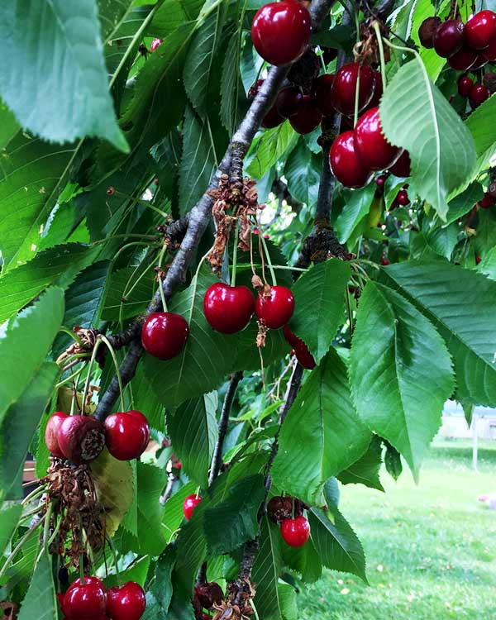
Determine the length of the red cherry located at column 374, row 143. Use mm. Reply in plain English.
Measured end to end, the red cherry located at column 374, row 143 is approximately 24 mm.
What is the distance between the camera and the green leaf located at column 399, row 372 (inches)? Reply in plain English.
The camera is separated from the green leaf located at column 399, row 372 by 14.2 in.
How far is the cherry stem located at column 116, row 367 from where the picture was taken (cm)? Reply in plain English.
The cherry stem located at column 116, row 367 is at a depth of 37.6 cm.
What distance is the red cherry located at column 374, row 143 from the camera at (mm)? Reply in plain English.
Seen from the camera, the red cherry located at column 374, row 143 lies at a depth of 358 mm.
